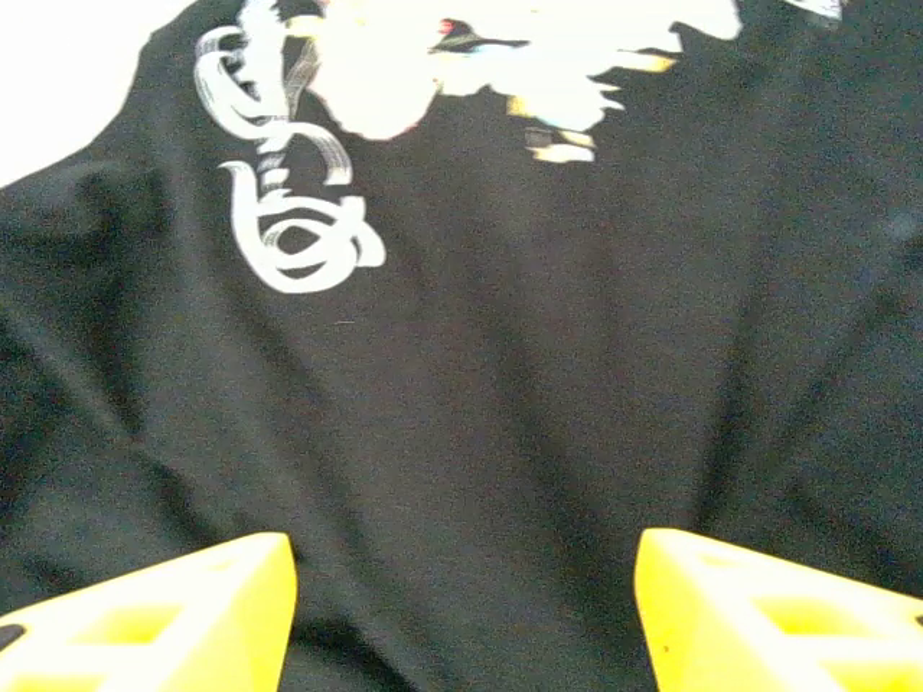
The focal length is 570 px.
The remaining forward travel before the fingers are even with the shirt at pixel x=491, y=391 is 3.6 inches.
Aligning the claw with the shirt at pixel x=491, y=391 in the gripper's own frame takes 0.4 inches right and 0.9 inches down.
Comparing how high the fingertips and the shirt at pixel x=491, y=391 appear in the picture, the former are lower.
